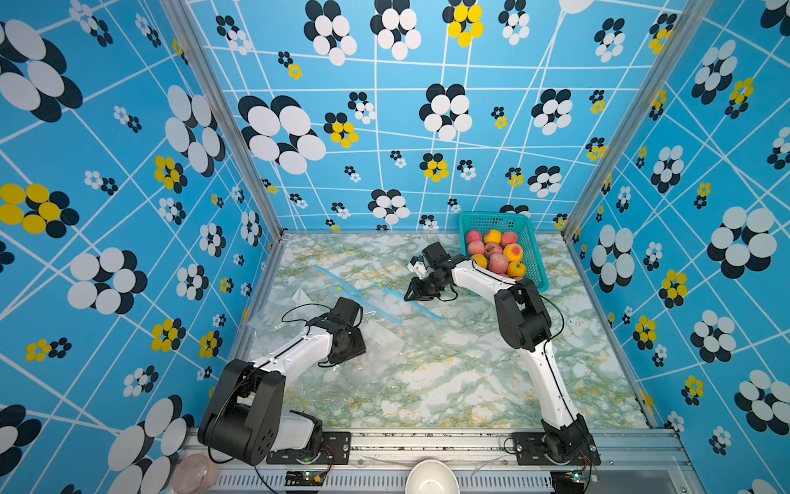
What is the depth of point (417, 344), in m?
0.93
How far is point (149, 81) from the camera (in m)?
0.66
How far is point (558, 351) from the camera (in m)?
0.91
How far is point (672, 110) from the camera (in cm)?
78.7
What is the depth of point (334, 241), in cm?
119.7
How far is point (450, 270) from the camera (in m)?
0.79
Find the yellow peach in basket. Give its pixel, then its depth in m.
(493, 236), 1.139 m
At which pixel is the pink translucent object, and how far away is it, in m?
(194, 473), 0.713 m
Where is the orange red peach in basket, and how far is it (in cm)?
(513, 252), 107.8 cm
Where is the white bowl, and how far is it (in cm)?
(429, 476), 69.1 cm
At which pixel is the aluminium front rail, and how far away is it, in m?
(382, 461), 0.737 m
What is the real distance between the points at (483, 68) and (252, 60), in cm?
61.8
